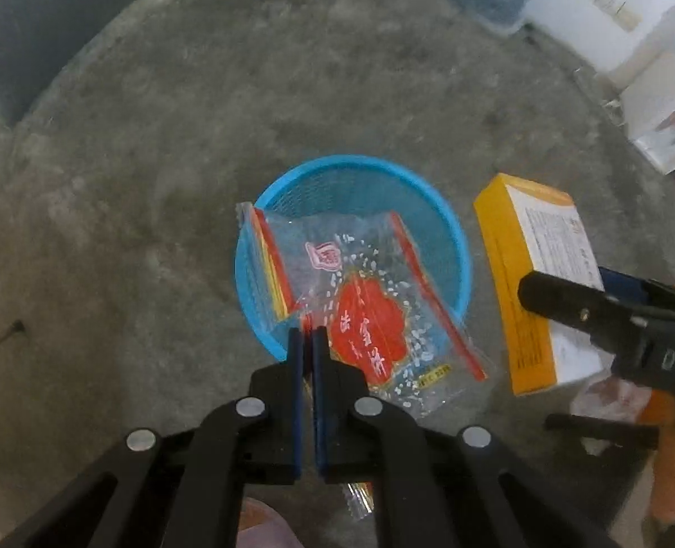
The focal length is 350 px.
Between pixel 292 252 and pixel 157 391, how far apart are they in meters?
0.45

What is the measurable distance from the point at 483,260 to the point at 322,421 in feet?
1.97

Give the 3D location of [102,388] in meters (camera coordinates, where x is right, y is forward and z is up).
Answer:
(-0.387, 0.459, -0.199)

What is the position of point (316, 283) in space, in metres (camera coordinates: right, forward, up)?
(-0.010, 0.160, -0.004)

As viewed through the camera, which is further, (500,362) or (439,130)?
(439,130)

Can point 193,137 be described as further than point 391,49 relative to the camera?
No

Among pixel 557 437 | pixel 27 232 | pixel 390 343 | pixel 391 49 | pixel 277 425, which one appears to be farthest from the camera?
pixel 391 49

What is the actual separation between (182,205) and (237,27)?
47.6 centimetres

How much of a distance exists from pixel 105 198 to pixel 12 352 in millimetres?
367

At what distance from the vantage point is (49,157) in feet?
1.68

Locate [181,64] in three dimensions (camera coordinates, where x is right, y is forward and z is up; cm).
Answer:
(-33.0, 59.8, 45.7)

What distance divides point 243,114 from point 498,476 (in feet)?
2.20

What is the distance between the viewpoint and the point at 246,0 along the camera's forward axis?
66.5cm

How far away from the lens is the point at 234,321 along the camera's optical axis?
0.52m

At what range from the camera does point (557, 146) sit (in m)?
0.71

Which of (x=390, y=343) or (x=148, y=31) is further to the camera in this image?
(x=148, y=31)

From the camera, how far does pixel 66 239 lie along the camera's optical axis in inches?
19.39

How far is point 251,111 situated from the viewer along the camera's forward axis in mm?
596

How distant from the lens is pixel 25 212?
1.583ft

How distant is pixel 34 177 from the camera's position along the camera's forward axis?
1.634ft

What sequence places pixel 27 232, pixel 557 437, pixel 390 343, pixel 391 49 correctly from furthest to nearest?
1. pixel 391 49
2. pixel 557 437
3. pixel 27 232
4. pixel 390 343

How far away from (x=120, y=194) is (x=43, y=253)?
7.84 inches

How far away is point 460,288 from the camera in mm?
352
